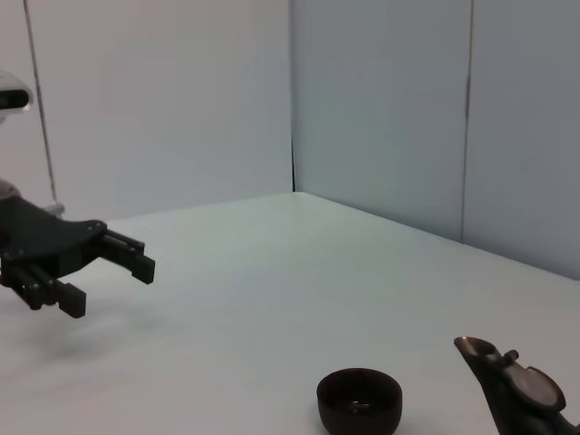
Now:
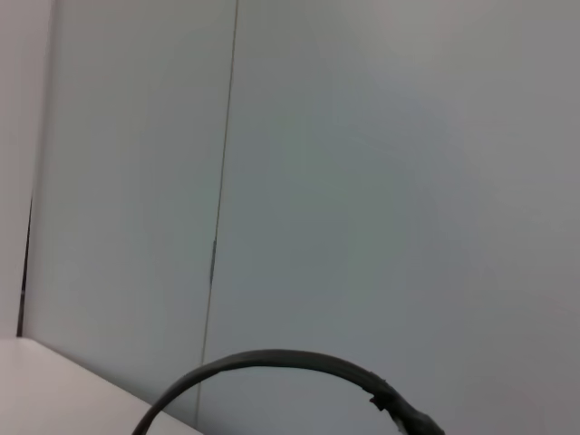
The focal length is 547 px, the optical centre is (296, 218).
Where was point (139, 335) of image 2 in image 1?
[399, 175]
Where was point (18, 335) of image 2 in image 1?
[294, 190]
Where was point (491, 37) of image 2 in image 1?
out of view
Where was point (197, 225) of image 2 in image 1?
[448, 66]
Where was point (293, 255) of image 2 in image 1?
[555, 74]
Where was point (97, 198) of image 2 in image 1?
[347, 61]
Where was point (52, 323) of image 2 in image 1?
[320, 177]
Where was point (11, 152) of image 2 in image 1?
[269, 34]
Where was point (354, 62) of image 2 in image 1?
out of view
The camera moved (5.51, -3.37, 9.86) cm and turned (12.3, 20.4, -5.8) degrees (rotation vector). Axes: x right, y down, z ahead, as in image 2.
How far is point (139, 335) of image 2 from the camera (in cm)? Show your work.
Same point in image 1: (399, 175)
Lens distortion: small
Corrected for the turn = (399, 175) rotated by (-12.3, -20.4, 5.8) degrees = (200, 295)
Parallax in x = 200 - 139 = 61 px
Pixels from centre = 200 - 296 = -96 px
Depth = (focal length · move right - pixels from centre · move ahead) / parallax = (547 · 5.51 - (-96) · 9.86) / 61 = (3013.97 - (-946.56)) / 61 = 3960.53 / 61 = 64.9 cm
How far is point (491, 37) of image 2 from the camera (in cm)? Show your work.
Same point in image 1: out of view, so can't triangulate
Depth ≈ 40.1 cm
